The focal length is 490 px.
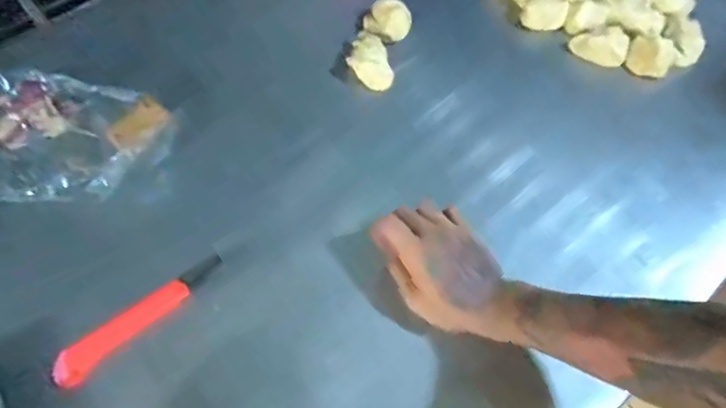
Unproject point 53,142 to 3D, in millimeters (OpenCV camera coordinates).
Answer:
(-350, -70, 581)

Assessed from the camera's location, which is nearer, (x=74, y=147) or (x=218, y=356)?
(x=218, y=356)

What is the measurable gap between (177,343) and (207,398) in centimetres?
6.4

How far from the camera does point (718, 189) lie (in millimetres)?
594

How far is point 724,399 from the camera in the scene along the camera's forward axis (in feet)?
0.97

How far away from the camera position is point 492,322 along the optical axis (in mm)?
437

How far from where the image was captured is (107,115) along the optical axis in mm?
604

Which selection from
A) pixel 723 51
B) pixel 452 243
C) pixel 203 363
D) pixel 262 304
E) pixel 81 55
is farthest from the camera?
pixel 81 55

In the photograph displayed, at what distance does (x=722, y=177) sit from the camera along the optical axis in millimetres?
588

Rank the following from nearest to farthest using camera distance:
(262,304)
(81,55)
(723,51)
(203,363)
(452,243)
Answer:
1. (452,243)
2. (203,363)
3. (262,304)
4. (723,51)
5. (81,55)

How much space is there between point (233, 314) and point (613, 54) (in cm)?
56.0

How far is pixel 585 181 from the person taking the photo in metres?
0.67

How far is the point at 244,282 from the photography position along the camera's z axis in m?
0.58

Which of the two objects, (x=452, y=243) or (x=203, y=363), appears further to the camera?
(x=203, y=363)

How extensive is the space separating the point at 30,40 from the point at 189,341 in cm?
51.8

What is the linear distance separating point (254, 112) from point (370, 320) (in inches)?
11.59

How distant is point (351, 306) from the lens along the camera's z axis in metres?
0.60

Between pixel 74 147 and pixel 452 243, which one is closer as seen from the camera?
pixel 452 243

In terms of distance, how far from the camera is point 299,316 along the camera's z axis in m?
0.59

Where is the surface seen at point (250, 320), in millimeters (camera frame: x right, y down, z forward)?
(-126, 131, 565)

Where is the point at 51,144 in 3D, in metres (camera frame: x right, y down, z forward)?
(-0.351, -0.067, 0.579)

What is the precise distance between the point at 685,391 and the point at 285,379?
15.15 inches

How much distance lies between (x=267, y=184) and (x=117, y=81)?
34.7cm
